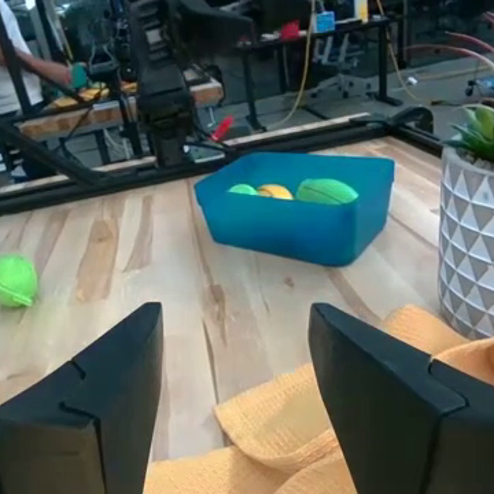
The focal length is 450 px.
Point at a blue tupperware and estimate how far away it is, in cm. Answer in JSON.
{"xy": [321, 233], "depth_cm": 40.7}
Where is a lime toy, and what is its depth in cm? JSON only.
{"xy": [13, 283], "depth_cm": 45.3}
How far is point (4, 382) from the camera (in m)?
0.356
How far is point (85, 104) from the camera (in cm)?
176.6
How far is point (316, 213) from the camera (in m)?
0.397
